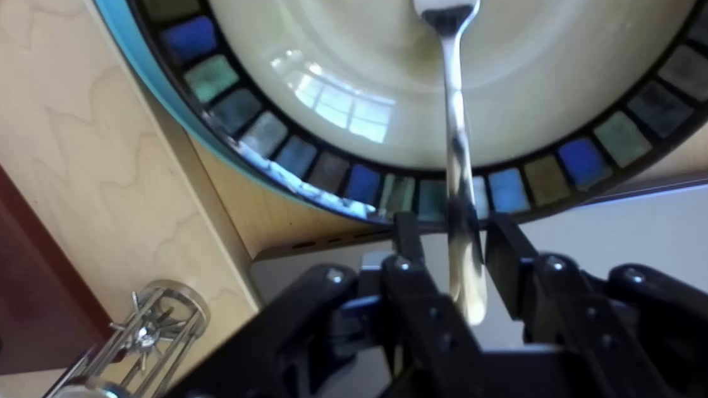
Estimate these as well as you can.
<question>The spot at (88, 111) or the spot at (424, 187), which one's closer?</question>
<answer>the spot at (424, 187)</answer>
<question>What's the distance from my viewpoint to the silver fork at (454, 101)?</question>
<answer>16 cm.</answer>
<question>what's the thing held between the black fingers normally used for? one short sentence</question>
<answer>It's used for picking up and eating food.</answer>
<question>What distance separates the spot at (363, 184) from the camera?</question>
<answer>Close to 18 cm.</answer>
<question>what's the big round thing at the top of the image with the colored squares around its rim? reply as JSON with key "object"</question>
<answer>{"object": "plate or shallow bowl"}</answer>
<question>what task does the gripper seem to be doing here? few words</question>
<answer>picking up or placing a utensil</answer>
